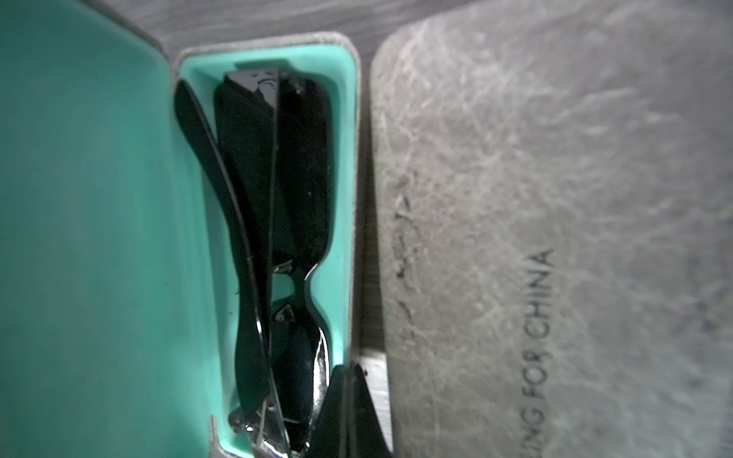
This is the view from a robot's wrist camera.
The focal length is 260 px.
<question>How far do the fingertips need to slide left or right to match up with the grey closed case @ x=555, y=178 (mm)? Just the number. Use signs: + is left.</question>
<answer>-40</answer>
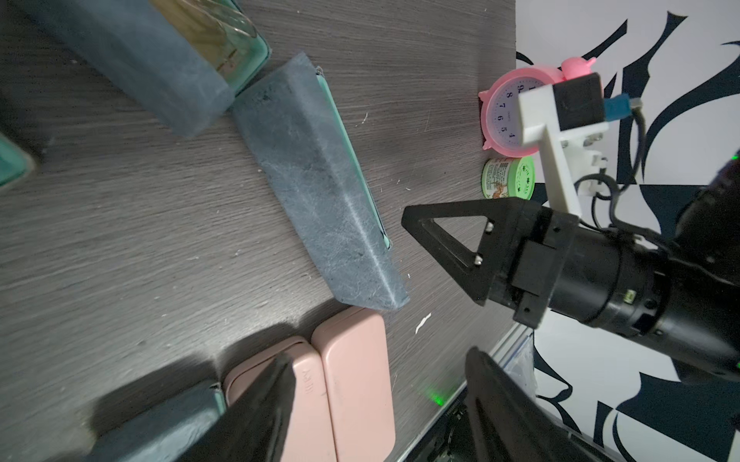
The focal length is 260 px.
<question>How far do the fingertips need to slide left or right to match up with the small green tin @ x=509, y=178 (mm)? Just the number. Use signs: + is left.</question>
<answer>-192</answer>
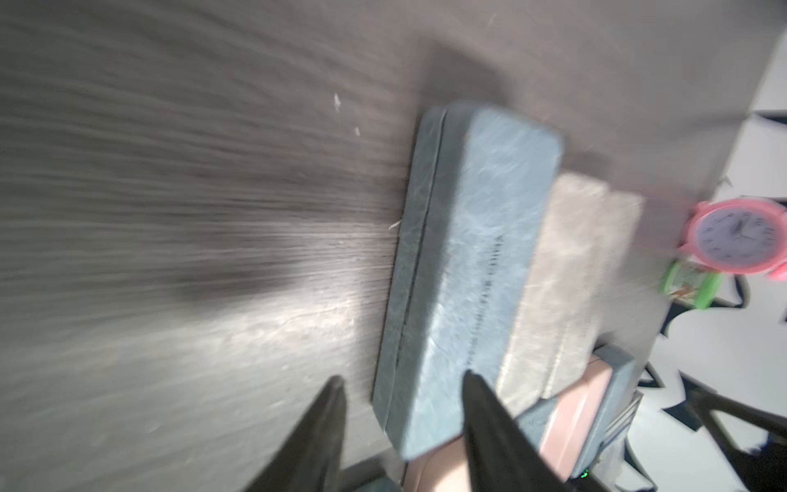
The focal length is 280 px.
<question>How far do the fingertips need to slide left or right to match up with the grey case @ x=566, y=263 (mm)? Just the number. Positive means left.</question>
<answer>-101</answer>
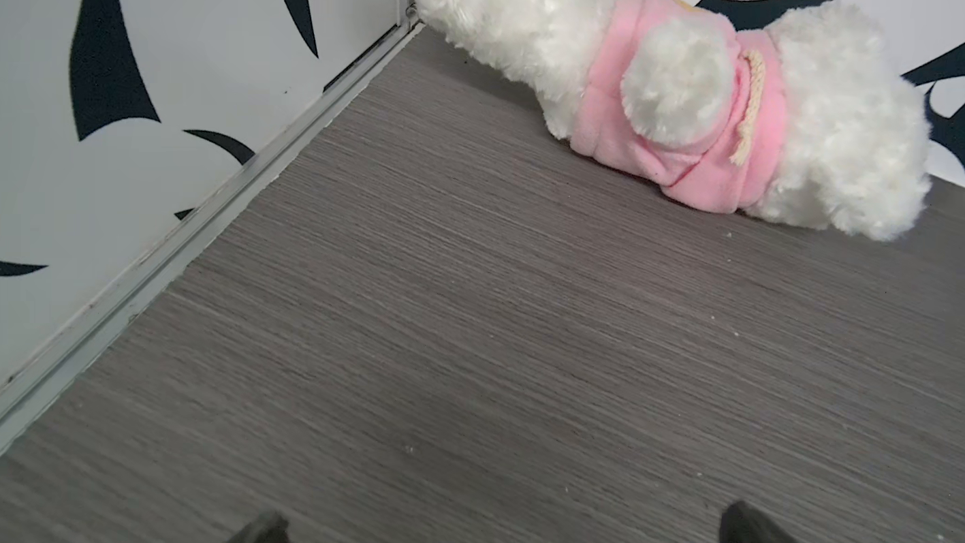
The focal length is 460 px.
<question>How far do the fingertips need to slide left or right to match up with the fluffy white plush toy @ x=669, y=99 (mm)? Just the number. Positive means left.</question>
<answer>-93</answer>
